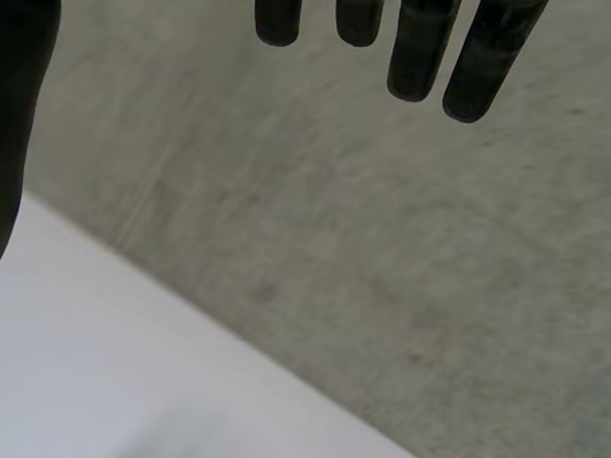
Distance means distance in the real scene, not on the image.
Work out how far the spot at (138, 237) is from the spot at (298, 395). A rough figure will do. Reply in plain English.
The distance is about 297 millimeters.
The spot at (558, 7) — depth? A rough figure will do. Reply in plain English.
The camera is 601 millimeters from the spot at (558, 7).
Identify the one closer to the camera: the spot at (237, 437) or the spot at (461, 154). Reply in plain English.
The spot at (237, 437) sits closer.
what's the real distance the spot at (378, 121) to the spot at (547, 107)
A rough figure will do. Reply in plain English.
roughly 185 millimeters
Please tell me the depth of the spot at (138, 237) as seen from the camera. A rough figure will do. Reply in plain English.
706 millimeters, roughly.
